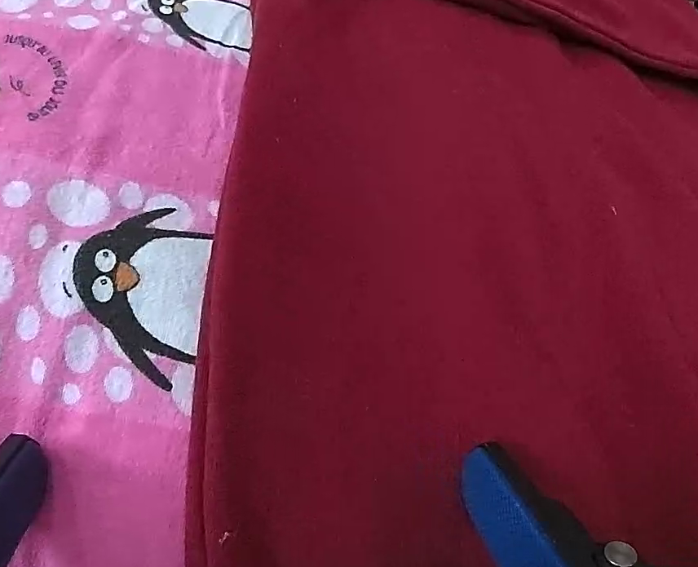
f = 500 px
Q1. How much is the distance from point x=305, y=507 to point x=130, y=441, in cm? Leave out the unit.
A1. 4.1

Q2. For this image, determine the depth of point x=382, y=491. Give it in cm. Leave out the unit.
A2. 10.6

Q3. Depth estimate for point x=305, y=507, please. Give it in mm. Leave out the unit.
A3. 98

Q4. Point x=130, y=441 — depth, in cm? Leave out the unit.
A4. 9.9

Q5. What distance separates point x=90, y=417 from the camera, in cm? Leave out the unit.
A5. 9.8

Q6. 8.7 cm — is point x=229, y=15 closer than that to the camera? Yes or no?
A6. No

